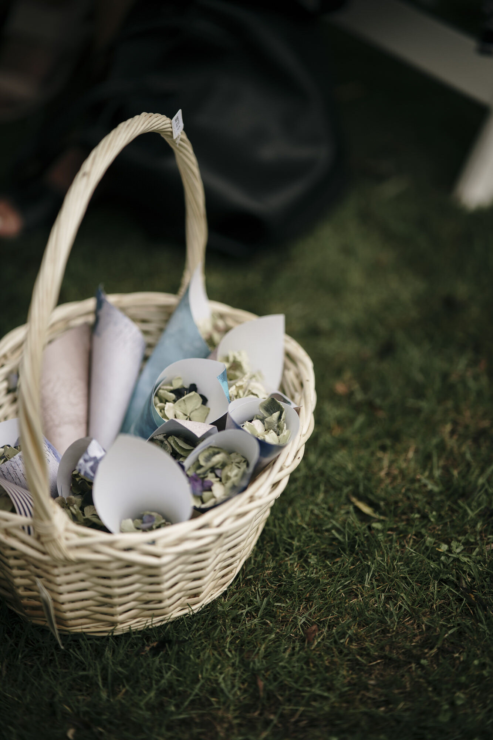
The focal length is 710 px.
wondering how long the woven wicker basket handle is
Answer: 32.6 cm
Measure the straight-line distance from the pale pink paper cone @ (66, 387) to the woven wicker basket handle @ (53, 283).
Answer: 23.3 cm
